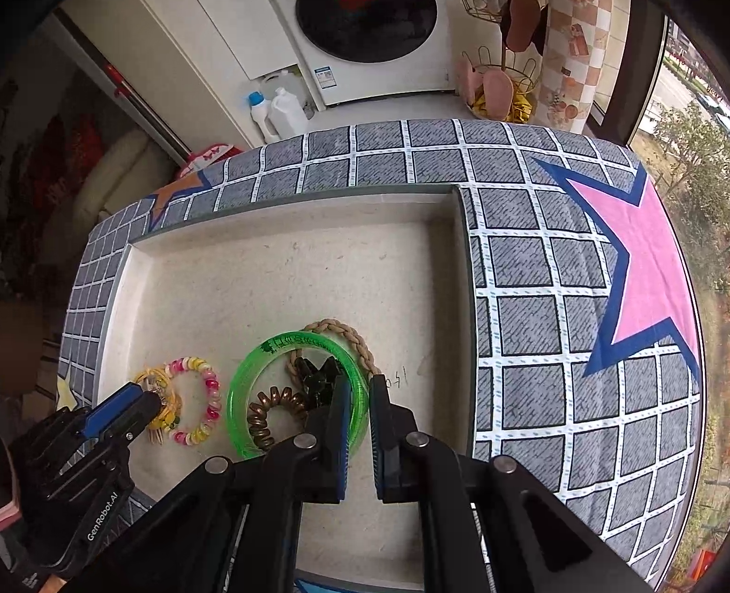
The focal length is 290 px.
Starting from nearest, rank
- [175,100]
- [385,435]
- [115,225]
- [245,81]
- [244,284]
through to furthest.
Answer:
[385,435]
[244,284]
[115,225]
[175,100]
[245,81]

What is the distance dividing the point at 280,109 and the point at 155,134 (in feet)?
1.730

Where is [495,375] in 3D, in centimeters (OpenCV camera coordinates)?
(6.9, 4.0, 13.5)

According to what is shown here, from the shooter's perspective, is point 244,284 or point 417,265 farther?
point 244,284

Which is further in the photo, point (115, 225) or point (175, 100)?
point (175, 100)

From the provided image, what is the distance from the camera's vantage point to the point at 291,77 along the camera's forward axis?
0.938 m

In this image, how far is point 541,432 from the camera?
11.8 centimetres

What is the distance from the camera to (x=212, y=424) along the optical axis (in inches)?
5.92

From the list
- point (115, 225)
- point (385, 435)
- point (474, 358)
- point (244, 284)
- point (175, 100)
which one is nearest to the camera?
point (385, 435)

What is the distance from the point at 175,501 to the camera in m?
0.044

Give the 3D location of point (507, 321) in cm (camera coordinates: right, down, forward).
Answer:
(7.8, 1.3, 14.3)

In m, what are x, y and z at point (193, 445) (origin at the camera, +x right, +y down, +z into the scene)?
(-0.119, 0.102, 0.154)

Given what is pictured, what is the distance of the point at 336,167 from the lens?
208mm

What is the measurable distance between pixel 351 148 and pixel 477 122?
107mm

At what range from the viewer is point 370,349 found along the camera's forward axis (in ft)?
0.500

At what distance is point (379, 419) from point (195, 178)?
11.72 inches

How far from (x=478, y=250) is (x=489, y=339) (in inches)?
2.11

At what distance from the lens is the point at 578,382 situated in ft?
0.397

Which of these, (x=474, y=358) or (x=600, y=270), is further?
(x=600, y=270)

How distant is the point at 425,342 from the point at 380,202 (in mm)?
83

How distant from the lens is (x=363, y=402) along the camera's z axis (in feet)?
0.400

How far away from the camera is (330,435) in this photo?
78mm

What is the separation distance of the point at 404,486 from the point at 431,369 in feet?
0.278
